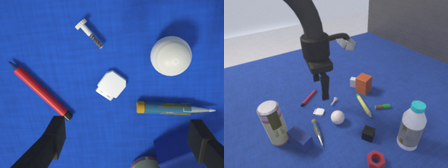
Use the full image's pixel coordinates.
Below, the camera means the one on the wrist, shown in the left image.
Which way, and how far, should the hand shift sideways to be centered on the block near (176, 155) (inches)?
2.6 to the right

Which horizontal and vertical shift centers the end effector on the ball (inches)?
1.8 to the right and 1.4 up

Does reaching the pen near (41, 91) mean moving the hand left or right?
left

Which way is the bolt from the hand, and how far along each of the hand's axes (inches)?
1.5 to the left, 2.1 up and 4.0 forward

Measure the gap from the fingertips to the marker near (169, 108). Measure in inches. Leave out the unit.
4.6

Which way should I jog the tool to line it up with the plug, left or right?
left

